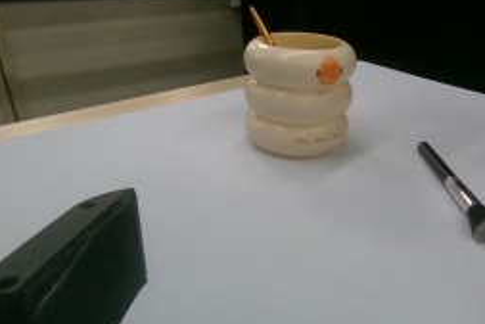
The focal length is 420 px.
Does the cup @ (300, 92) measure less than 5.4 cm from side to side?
no
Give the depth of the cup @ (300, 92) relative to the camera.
~35.7 cm
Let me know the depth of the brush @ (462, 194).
~32.5 cm
